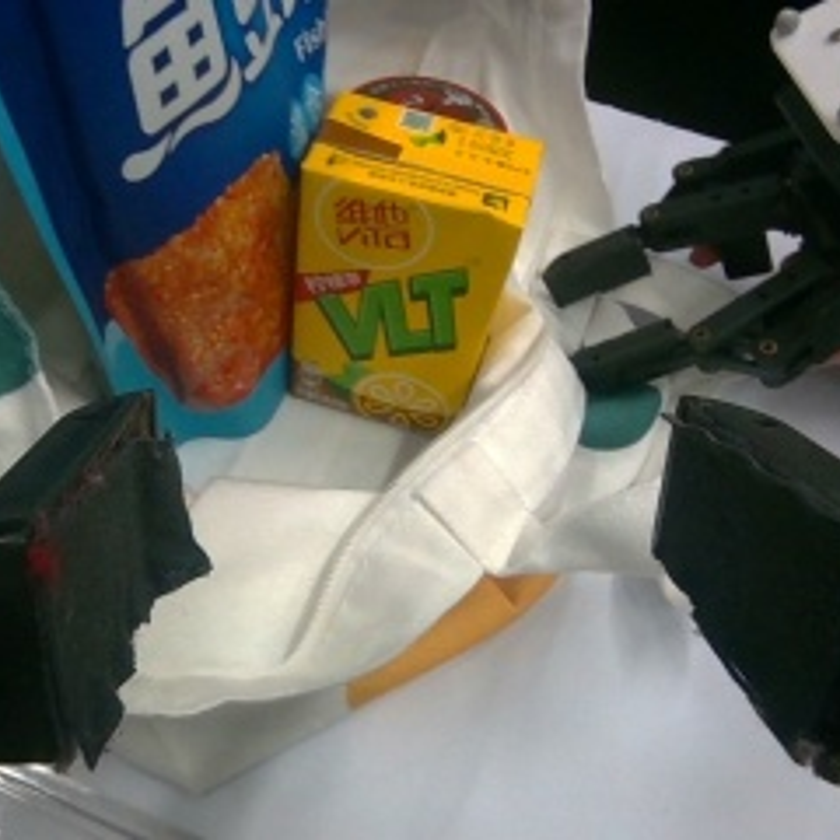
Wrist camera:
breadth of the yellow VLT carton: 6 cm
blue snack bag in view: yes
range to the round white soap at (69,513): no round white soap in this image
